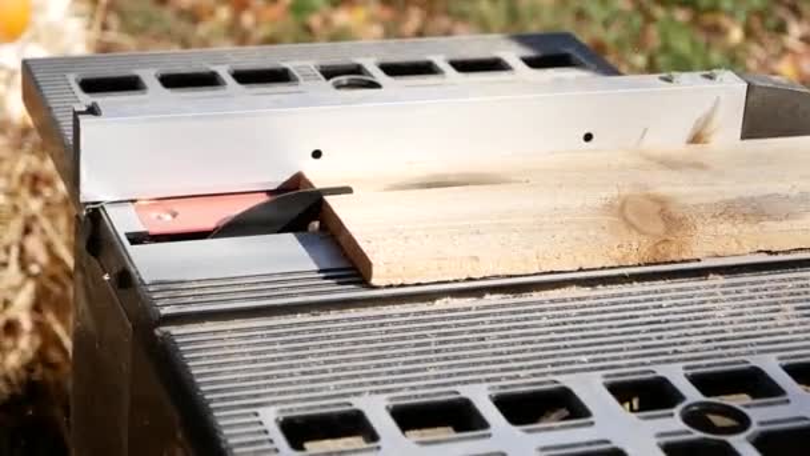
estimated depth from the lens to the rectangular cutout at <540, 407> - 103.1 cm
